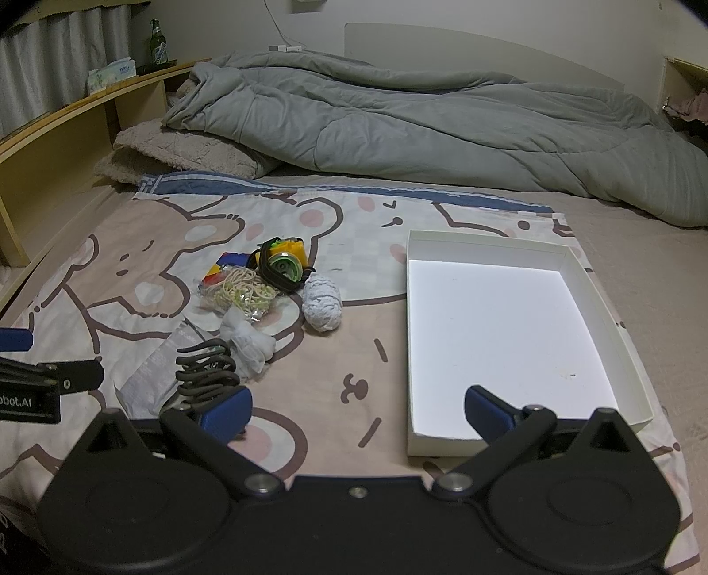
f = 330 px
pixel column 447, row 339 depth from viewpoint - 381 millimeters.
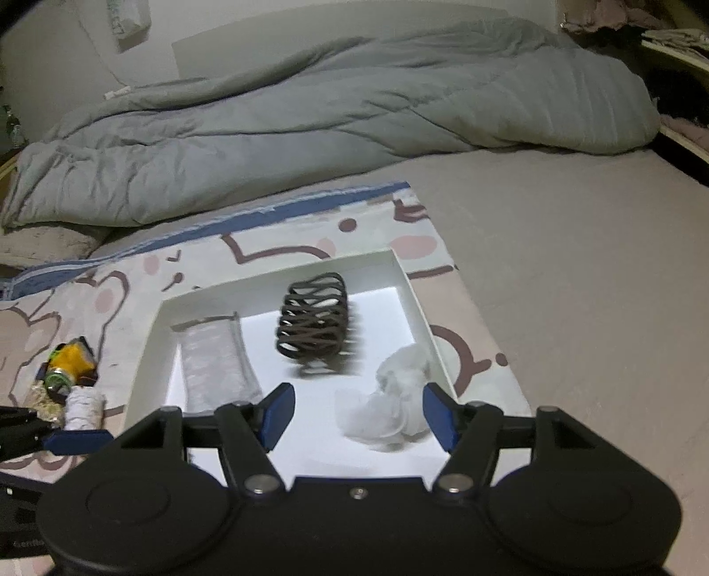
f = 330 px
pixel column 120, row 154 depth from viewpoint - 546 millimeters.
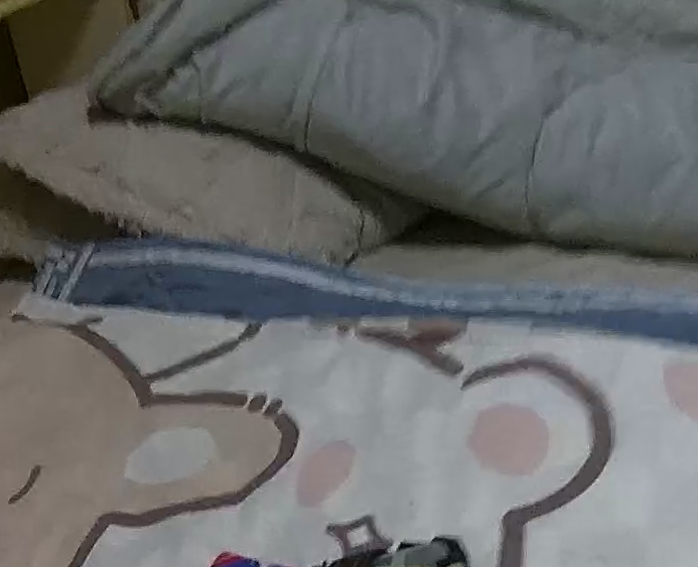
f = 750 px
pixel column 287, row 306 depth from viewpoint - 550 millimeters.
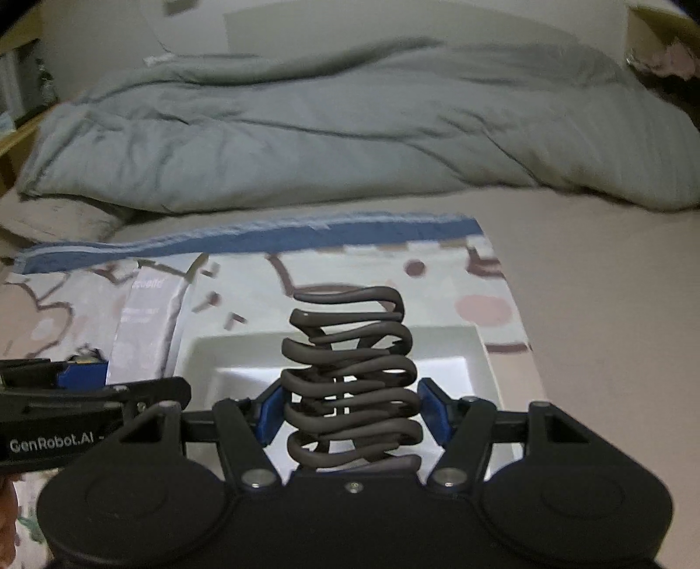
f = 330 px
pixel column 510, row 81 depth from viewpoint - 578 millimeters.
